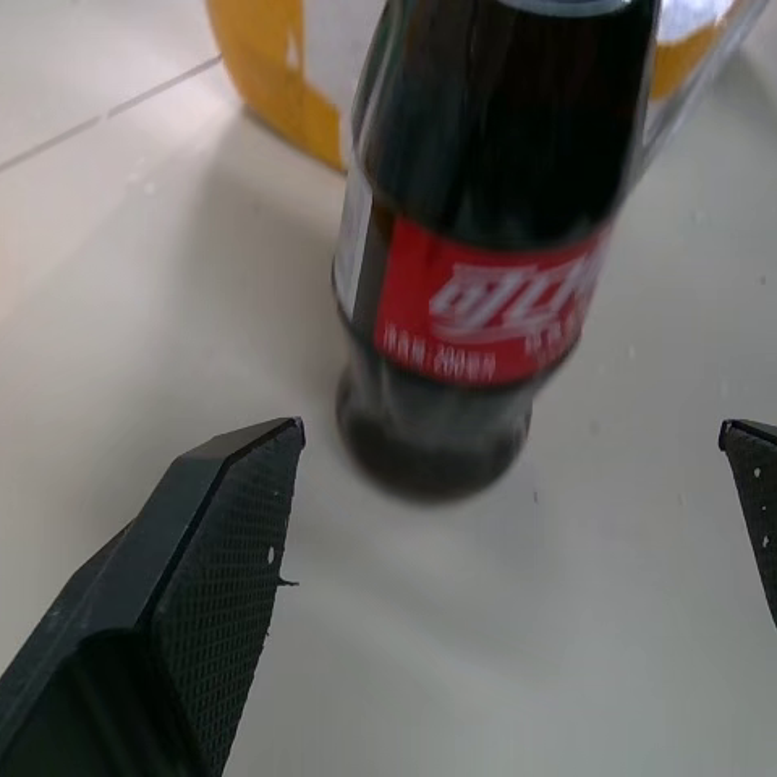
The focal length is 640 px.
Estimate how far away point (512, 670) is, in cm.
15.6
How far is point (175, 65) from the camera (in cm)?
24.9
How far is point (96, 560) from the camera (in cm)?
6.4
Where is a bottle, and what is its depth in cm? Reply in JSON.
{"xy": [499, 109], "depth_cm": 9.2}
